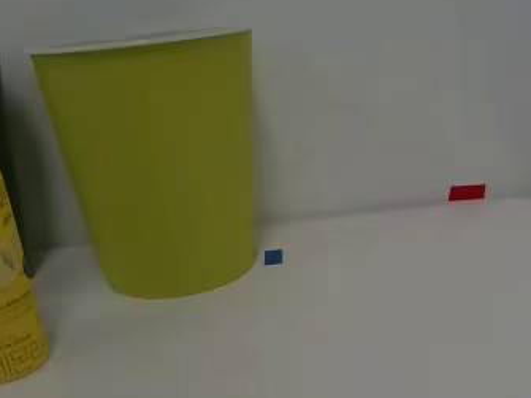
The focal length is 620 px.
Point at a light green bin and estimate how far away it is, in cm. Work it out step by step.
Pixel: (160, 159)
Edges: (140, 40), (169, 296)
Size in the image = √((169 - 140)² + (296 - 40)²) = 258 px
True size ≈ 22.9 cm
Depth = focal length × true size / size in the image = 620 × 22.9 / 258 = 55.0 cm
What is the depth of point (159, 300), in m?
0.58
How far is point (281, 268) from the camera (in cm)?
62.2
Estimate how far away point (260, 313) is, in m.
0.54
